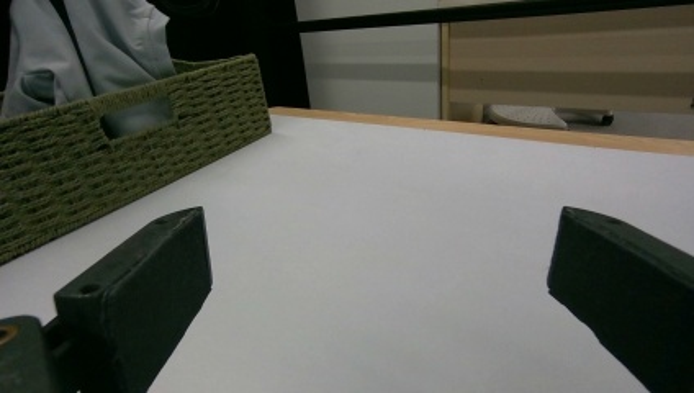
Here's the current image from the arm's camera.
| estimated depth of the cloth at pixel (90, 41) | 379 mm |
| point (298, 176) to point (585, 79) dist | 1261 mm |
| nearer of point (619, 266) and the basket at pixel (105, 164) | Point (619, 266) |
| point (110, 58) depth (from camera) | 388 mm |
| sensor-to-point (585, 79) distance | 1229 mm |
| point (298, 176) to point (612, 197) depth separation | 115 mm |
